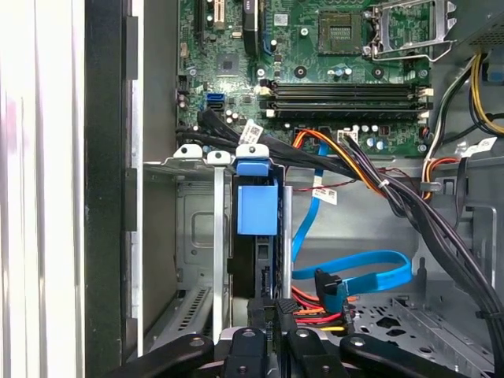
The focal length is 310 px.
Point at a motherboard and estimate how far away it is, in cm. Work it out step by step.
Pixel: (286, 64)
Endpoints: (178, 74), (429, 79)
Span in the image = √((429 − 178)² + (79 − 74)²) = 251 px
True span ≈ 24.3 cm
Distance = focal length × true span / span in the image = 310 × 24.3 / 251 = 30.0 cm
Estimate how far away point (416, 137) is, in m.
0.30
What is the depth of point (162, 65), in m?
0.25
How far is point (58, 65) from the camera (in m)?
0.33
